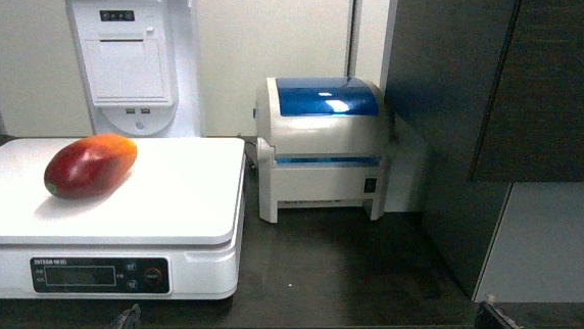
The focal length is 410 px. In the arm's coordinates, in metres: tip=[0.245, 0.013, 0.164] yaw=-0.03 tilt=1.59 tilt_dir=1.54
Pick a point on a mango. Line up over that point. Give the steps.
Mango: at (90, 163)
Going straight down, the gripper lands: below the image
Gap right in the image: about -0.187 m
Gap up in the image: about 0.304 m
Image right, in the arm's axes = (cos(yaw), sin(yaw)) = (cos(-0.03), sin(-0.03)) = (1.000, -0.030)
Image up, in the arm's axes = (-sin(yaw), cos(yaw)) = (0.030, 1.000)
Move = gap right * image right + gap up * image up = -0.187 * (1.000, -0.030) + 0.304 * (0.030, 1.000) = (-0.178, 0.310) m
New position = tip + move = (0.245, 0.013) + (-0.178, 0.310) = (0.067, 0.323) m
Length of the move = sqrt((-0.178)^2 + 0.310^2) = 0.357 m
Already lined up (within 0.02 m)? 0.357 >= 0.02, so no
